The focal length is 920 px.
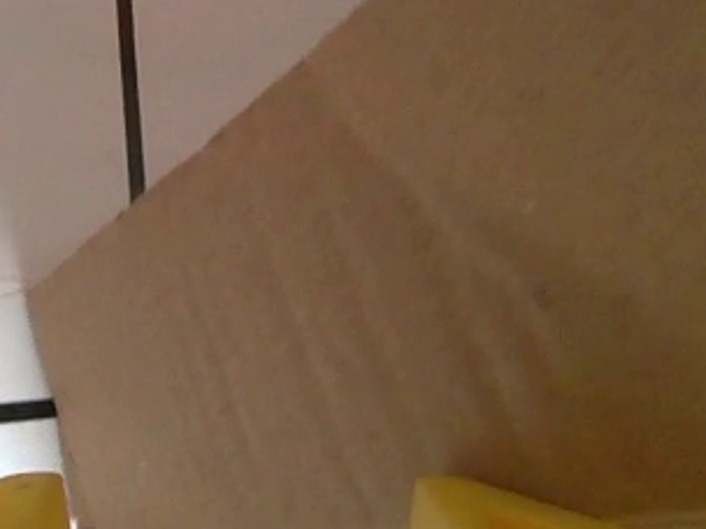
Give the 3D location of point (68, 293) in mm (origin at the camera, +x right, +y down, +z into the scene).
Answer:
(-53, 5, 166)

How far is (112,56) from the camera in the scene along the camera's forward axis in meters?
0.196

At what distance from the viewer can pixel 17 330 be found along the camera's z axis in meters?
0.176

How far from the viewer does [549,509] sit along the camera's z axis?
8.7 cm

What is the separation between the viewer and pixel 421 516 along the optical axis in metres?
0.094

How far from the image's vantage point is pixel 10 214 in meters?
0.178

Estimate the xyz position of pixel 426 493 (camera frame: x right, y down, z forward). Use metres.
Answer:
(0.007, 0.022, 0.092)

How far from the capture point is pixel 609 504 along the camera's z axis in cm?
8.6

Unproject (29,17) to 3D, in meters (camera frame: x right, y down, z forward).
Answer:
(-0.069, -0.053, 0.186)

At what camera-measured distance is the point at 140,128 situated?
0.198 meters

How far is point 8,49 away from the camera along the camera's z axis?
0.597 feet

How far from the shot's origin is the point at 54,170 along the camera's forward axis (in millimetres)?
185
